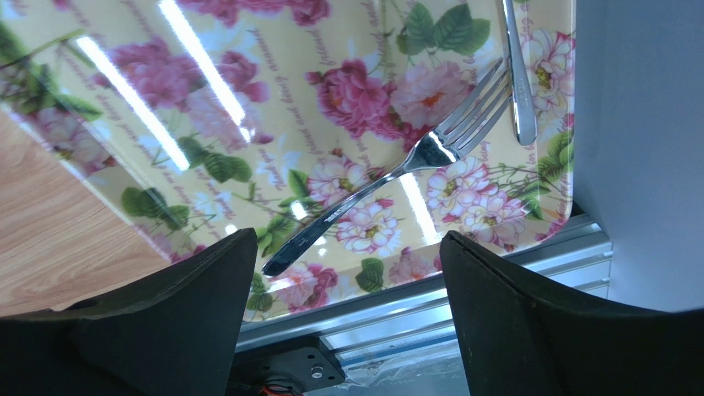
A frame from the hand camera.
With pixel columns counted from the left edge, is the centre column minus the flowered tray at (223,109)'s column negative or positive?
A: negative
B: positive

B

To close the horizontal gap between the fork at (443,146) and the gripper by moving only the gripper, should it be shifted right or left?
A: right
B: left

A

In photo terms, if a rope tied to the flowered tray at (223,109) is pulled leftwards, does the flowered tray at (223,109) move away from the centre or toward the centre?
A: toward the centre
B: away from the centre

B

